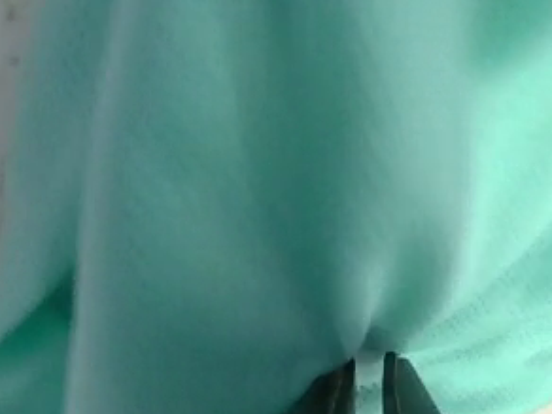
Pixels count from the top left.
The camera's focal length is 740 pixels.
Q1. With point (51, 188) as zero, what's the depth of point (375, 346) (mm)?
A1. 31 millimeters

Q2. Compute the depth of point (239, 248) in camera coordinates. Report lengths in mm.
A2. 128 millimeters

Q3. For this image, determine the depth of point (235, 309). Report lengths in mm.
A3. 132 millimeters

